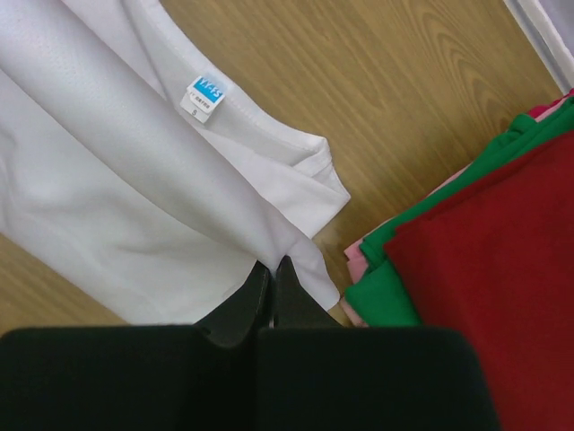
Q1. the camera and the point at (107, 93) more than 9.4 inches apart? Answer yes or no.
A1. No.

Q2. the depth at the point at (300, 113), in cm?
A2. 26.6 centimetres.

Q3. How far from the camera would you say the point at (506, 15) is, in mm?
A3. Estimated at 287 millimetres.

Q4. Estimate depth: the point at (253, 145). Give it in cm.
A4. 26.2 centimetres, roughly.

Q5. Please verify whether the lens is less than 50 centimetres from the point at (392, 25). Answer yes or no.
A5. Yes.

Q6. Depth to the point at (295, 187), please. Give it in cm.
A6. I'd estimate 26.6 centimetres.

